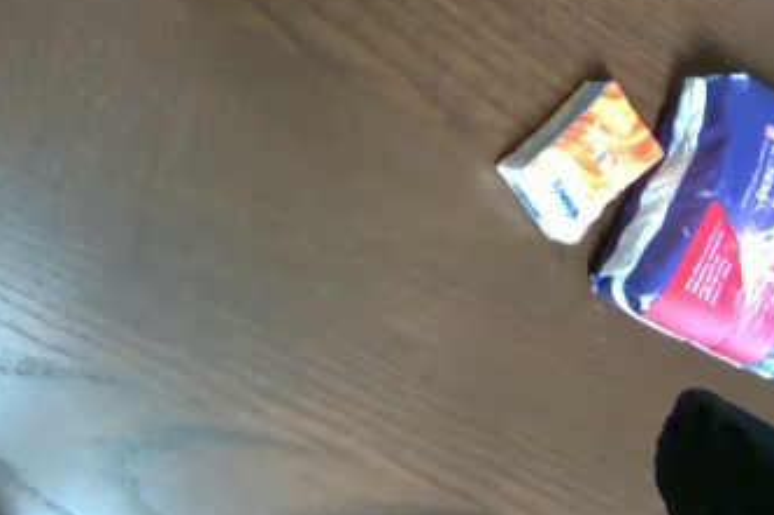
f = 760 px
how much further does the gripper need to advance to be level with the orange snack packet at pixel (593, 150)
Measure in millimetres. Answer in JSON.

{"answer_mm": 277}

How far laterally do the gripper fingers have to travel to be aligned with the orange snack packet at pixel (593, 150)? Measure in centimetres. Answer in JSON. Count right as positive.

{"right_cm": 15.1}

